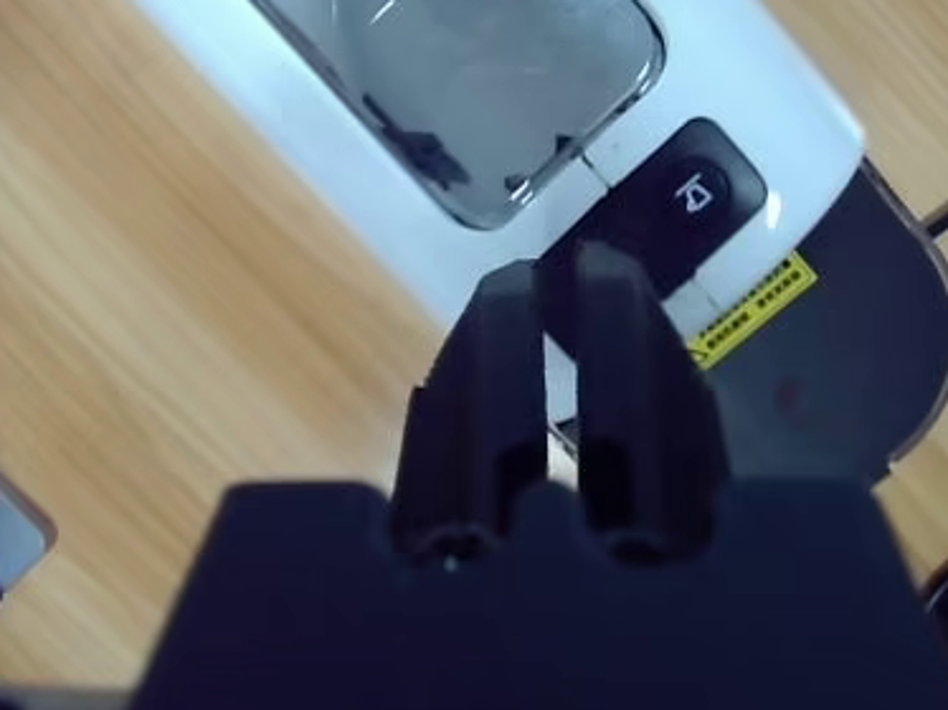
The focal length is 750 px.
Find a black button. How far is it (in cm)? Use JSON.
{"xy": [695, 191], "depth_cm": 13.2}
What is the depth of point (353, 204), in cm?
14.9
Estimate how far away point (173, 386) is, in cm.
37.6
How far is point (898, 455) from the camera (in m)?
0.19
